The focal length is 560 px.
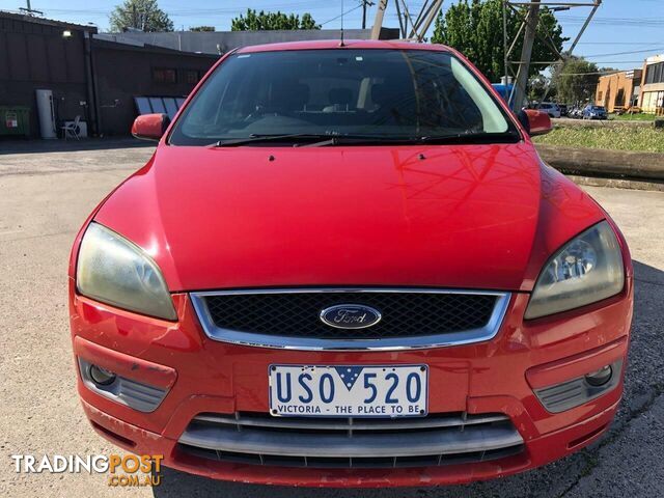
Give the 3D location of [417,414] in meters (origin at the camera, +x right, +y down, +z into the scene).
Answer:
(0.23, 0.45, 1.50)

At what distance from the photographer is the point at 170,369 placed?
152 cm

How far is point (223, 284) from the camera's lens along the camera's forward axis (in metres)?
1.51

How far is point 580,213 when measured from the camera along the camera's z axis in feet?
5.90

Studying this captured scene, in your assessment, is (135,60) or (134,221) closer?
(134,221)

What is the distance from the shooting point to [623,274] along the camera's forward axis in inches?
67.5

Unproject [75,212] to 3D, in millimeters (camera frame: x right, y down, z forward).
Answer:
(-3015, -432, 6535)

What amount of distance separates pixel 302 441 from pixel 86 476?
97cm

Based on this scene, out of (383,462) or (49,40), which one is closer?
(383,462)

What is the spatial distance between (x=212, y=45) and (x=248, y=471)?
128 feet

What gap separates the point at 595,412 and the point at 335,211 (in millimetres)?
981

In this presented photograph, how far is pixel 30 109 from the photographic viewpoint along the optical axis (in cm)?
2000

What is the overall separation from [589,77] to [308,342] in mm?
87216

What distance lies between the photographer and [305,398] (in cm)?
149

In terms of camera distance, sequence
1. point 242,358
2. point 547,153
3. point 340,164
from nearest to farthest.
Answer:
point 242,358
point 340,164
point 547,153

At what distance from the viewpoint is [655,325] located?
10.6ft

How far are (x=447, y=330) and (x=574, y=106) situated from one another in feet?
261

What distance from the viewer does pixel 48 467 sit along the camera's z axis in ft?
6.60

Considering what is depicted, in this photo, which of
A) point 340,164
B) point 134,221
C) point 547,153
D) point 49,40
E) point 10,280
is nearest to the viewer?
point 134,221

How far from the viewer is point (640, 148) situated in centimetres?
916

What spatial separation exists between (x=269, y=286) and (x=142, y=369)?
1.42ft

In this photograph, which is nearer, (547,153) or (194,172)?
(194,172)

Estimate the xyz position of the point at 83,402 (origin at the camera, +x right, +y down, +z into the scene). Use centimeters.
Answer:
(-78, 48, 174)
